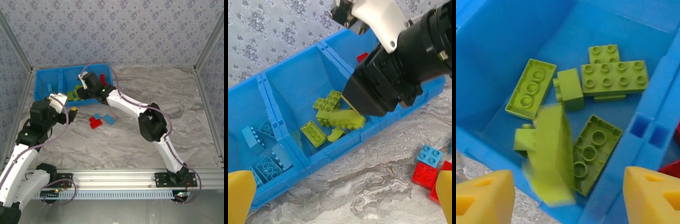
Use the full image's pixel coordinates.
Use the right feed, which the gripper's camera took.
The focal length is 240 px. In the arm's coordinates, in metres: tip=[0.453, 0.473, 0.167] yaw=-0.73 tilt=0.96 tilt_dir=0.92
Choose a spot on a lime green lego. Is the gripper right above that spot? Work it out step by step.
Lime green lego: pixel (552, 153)
Going straight down, the gripper lands at: (581, 199)
Offset right in the image ≈ -0.014 m
Offset up in the image ≈ 0.023 m
Image right, in the arm's axes = (cos(yaw), sin(yaw)) = (cos(-0.73), sin(-0.73)) = (0.745, -0.667)
Image up, in the arm's axes = (-sin(yaw), cos(yaw)) = (0.667, 0.745)
Move = offset right · image right + offset up · image up = -0.014 · (0.745, -0.667) + 0.023 · (0.667, 0.745) = (0.005, 0.026) m
New position = tip + move = (0.453, 0.473) + (0.005, 0.026) = (0.458, 0.499) m
Distance to move = √(0.005² + 0.026²) = 0.026 m
Lined up (within 0.02 m)? 0.026 ≥ 0.02, so no
